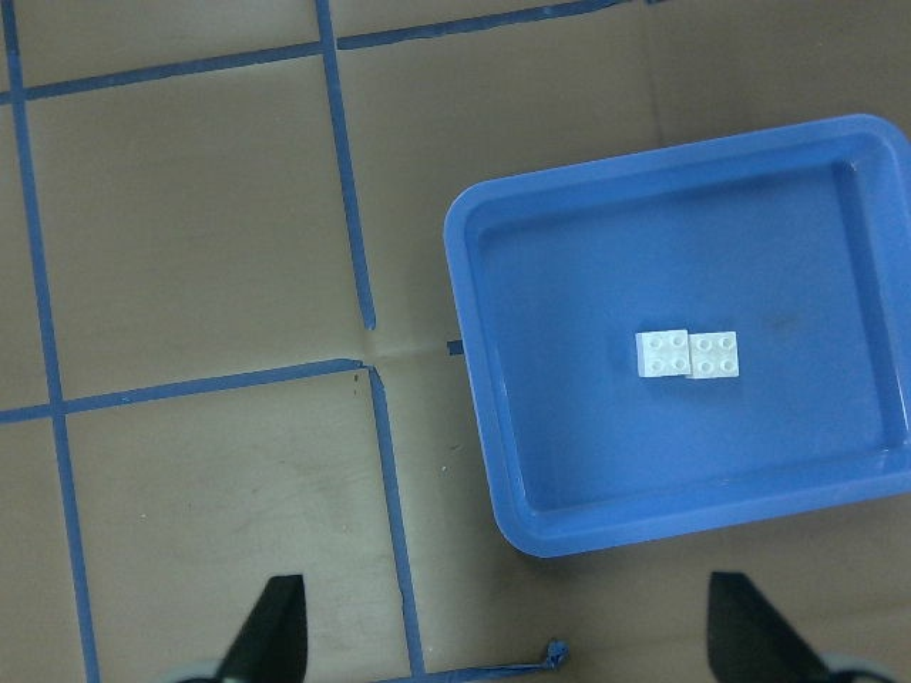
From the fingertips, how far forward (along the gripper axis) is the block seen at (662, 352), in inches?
12.3
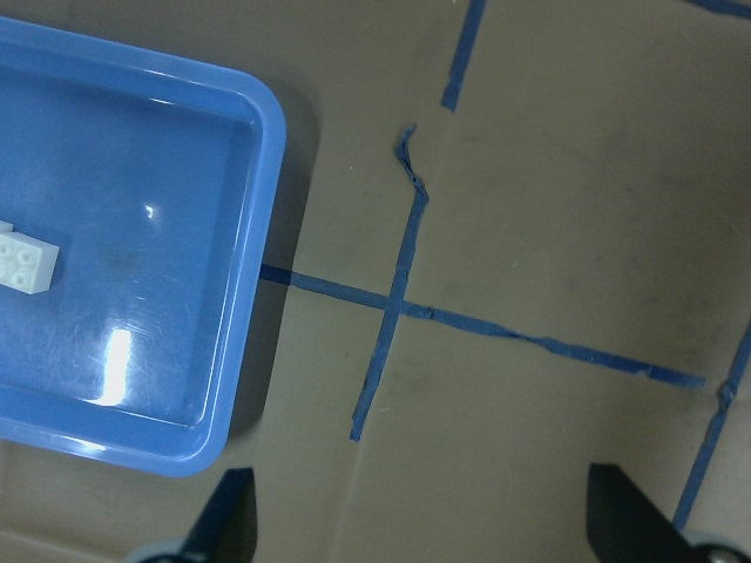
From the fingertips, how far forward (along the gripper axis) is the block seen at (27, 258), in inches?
8.0
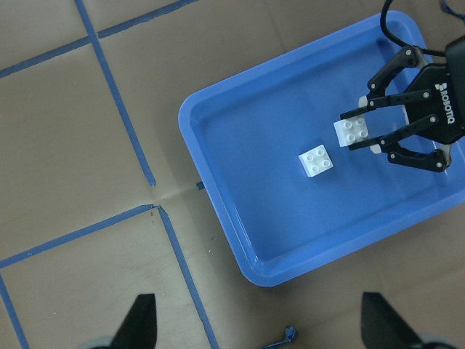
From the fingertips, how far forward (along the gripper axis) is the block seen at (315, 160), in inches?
11.4
